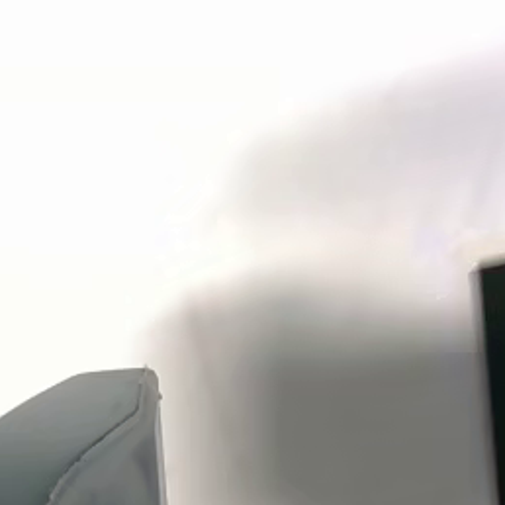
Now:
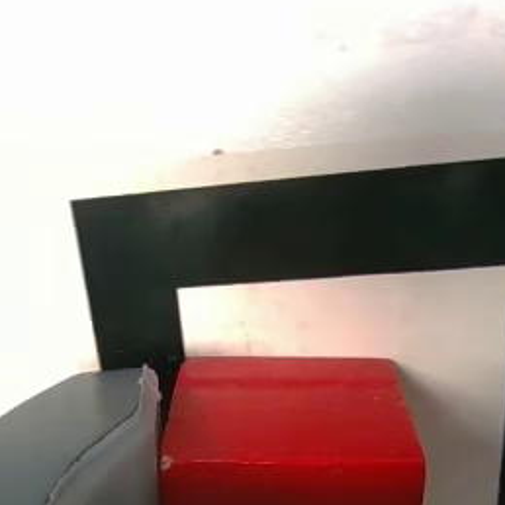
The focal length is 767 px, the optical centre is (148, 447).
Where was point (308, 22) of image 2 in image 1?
out of view
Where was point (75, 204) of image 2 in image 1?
[478, 268]
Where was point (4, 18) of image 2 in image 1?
[441, 158]
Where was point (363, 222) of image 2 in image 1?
out of view
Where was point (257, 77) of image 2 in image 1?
out of view
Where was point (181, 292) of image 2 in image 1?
out of view
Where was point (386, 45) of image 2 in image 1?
out of view
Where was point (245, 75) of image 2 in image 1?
out of view
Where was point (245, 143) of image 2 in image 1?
out of view
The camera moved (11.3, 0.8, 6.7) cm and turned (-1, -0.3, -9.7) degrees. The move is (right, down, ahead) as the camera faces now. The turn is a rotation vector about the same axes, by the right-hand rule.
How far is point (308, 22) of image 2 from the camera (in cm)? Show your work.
Same point in image 1: out of view, so can't triangulate
Depth by eye: about 12.0 cm
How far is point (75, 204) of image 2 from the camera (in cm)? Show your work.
Same point in image 1: (478, 268)
Lens distortion: small
Without the rotation = (478, 268) rotated by (1, 0.3, 9.7) degrees = (511, 312)
Disparity in x = 511 - 75 = 436 px
Pixels from centre = 511 - 148 = 363 px
Depth = (focal length * move right - pixels from centre * move ahead) / disparity = (767 * 11.3 - 363 * 6.7) / 436 = (8667.1 - 2432.1) / 436 = 6235 / 436 = 14.3 cm
